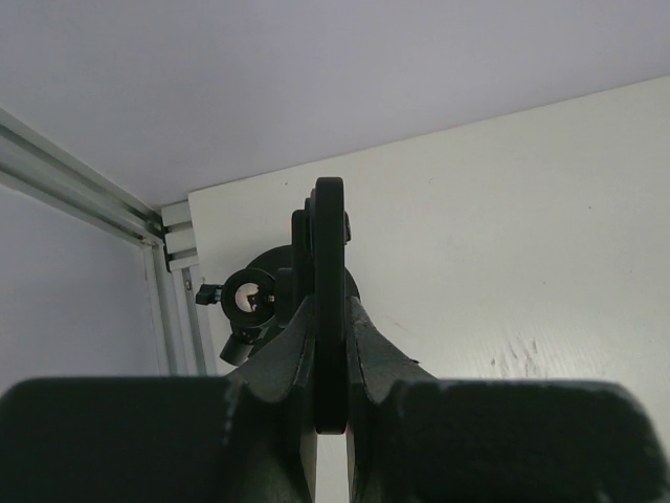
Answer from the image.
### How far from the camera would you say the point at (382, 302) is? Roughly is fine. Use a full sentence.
The depth of the point at (382, 302) is 388 millimetres.

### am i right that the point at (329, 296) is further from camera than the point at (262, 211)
no

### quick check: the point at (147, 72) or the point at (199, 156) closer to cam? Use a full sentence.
For the point at (147, 72) versus the point at (199, 156), closer to the camera is the point at (147, 72).

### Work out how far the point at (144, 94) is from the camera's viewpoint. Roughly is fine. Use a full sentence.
The range from the camera to the point at (144, 94) is 282 millimetres.

